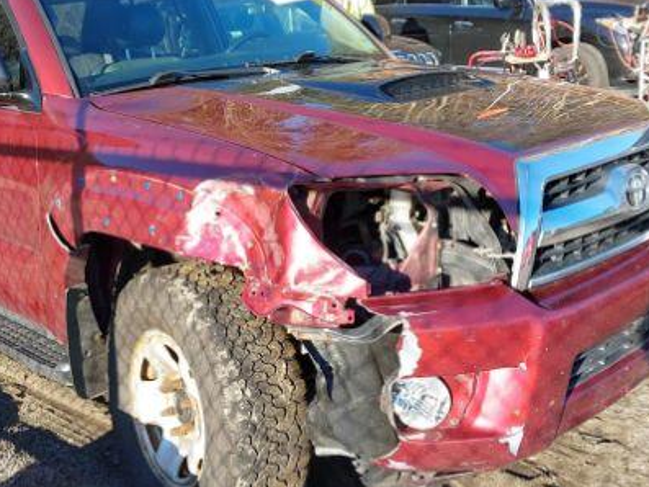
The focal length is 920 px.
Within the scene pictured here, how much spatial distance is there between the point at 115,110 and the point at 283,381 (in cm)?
115

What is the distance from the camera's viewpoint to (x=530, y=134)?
2.83 m

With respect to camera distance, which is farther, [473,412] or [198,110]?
[198,110]

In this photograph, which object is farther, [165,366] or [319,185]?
[165,366]

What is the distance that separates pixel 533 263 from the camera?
8.69 ft

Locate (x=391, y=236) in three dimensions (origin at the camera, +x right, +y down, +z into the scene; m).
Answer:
(0.20, -0.02, 2.81)

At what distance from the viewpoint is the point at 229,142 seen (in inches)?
109

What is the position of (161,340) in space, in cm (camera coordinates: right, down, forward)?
(-53, 32, 298)

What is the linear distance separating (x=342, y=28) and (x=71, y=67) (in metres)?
1.51

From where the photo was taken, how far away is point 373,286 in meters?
2.63

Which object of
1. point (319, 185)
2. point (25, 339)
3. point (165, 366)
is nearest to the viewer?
point (319, 185)

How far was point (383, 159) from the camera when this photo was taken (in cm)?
261

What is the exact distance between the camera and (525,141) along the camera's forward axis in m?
2.76

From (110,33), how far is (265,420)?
1.78m

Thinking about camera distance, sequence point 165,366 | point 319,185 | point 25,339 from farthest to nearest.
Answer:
point 25,339, point 165,366, point 319,185

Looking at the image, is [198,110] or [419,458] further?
[198,110]

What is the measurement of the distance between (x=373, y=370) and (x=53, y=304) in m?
1.46

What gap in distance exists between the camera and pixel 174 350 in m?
2.98

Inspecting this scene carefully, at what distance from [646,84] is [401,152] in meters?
6.44

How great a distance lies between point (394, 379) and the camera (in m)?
2.52

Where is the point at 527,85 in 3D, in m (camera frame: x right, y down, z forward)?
(0.77, -0.60, 3.59)

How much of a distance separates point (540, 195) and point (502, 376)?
517 millimetres

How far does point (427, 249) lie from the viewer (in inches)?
106
